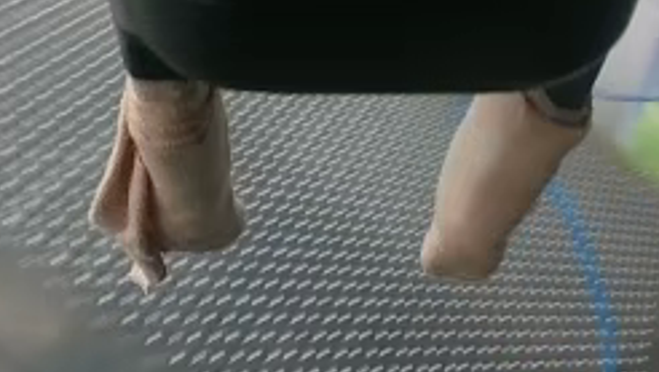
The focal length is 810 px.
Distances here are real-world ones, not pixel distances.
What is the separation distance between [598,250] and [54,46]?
1.860ft

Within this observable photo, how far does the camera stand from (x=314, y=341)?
58.5 cm

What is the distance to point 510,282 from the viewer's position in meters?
0.745

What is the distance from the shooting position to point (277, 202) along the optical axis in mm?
654

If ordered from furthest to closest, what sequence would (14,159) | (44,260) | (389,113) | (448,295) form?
(389,113) > (448,295) > (14,159) > (44,260)

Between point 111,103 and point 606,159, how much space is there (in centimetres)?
62.0

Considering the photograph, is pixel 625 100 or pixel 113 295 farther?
pixel 625 100

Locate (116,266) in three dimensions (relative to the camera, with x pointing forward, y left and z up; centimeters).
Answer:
(53.6, 14.1, -5.3)

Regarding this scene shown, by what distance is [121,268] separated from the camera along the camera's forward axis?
538 millimetres

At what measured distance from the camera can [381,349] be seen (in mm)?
614

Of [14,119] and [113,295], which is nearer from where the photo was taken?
[113,295]

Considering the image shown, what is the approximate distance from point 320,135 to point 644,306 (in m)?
0.373

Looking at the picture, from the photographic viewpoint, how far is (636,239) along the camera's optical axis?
2.973 feet

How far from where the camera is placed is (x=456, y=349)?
0.655 meters

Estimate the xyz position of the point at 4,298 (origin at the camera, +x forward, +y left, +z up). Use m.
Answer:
(0.482, 0.195, -0.067)

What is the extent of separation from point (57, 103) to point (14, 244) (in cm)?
13.5

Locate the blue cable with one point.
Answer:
[601, 298]

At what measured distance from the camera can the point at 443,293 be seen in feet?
2.258
